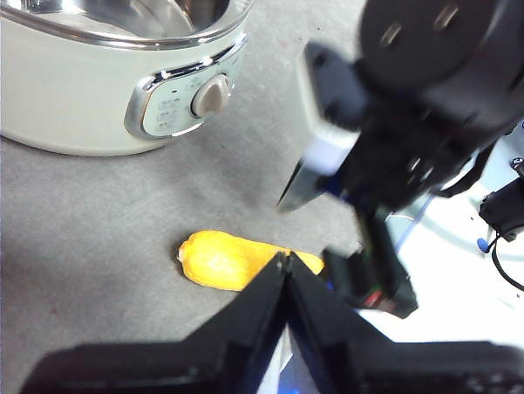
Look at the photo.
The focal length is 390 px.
Seen from the camera, the bright yellow corn cob lies at a depth of 31.5 centimeters.
Lining my fingers up with the bright yellow corn cob takes a sideways move of 4.6 centimeters to the left.
